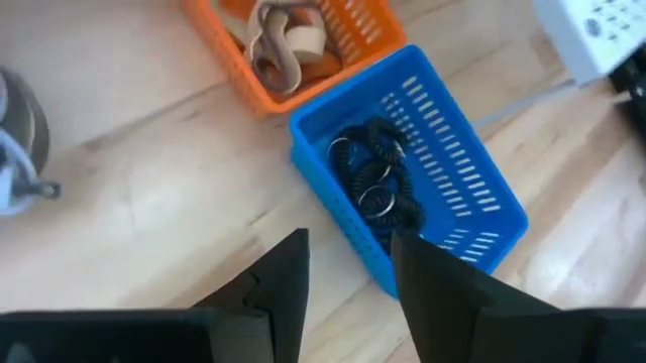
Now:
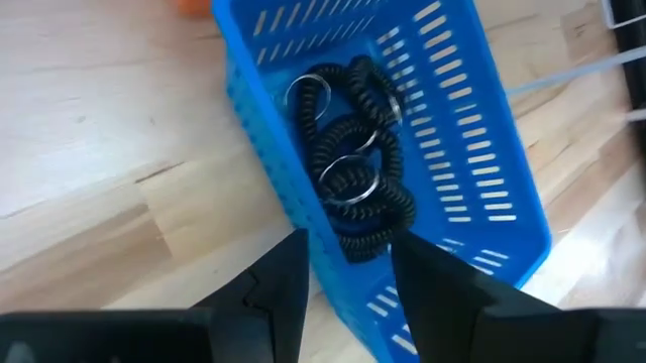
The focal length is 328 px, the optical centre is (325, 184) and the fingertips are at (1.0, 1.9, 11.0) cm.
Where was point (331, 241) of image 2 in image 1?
[372, 241]
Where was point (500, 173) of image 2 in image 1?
[481, 178]
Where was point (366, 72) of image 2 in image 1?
[377, 128]
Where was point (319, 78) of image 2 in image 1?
[347, 138]
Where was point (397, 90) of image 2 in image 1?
[401, 131]
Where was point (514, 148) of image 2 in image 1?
[486, 160]
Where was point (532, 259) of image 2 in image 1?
[514, 234]
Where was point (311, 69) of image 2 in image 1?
[341, 133]
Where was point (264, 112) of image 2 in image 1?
[318, 169]
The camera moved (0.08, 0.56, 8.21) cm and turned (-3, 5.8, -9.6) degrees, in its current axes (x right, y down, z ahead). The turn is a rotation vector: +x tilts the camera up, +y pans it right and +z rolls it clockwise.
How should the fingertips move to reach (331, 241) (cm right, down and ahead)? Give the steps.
Match in image 1: (372, 241)
Lens distortion: small, but the point shifts too little to triangulate reliably
Depth ≈ 10.6 cm
Right of the camera = (x - centre x) * depth / focal length = (331 - 325) * 10.6 / 328 = 0.2 cm
Down from the camera = (y - centre y) * depth / focal length = (241 - 184) * 10.6 / 328 = 1.8 cm
Offset = (right, down, depth) - fingertips = (0.2, 1.8, 10.6) - (1.0, 1.9, 11.0) = (-0.8, -0.1, -0.4) cm
Is that point where the fingertips would close? yes
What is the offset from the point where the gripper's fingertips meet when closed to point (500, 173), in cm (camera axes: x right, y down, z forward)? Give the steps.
Match in image 1: (481, 178)
Lens distortion: small
Without the rotation = (481, 178) rotated by (3, -5.8, 9.6) degrees = (442, 184)
Shift in x = 442 - 500 = -58 px
Pixels from centre = 442 - 325 = 117 px
Depth = (focal length * move right - pixels from centre * move ahead) / shift = (328 * 0.08 - 117 * 8.21) / (-58) = (26.24 - 960.57) / (-58) = -934.33 / (-58) = 16.1 cm
Right of the camera = (x - centre x) * depth / focal length = (500 - 325) * 16.1 / 328 = 8.6 cm
Down from the camera = (y - centre y) * depth / focal length = (173 - 184) * 16.1 / 328 = -0.5 cm
Offset = (right, down, depth) - fingertips = (8.6, -0.5, 16.1) - (1.0, 1.9, 11.0) = (7.6, -2.4, 5.1) cm
Is that point where the fingertips would close? no
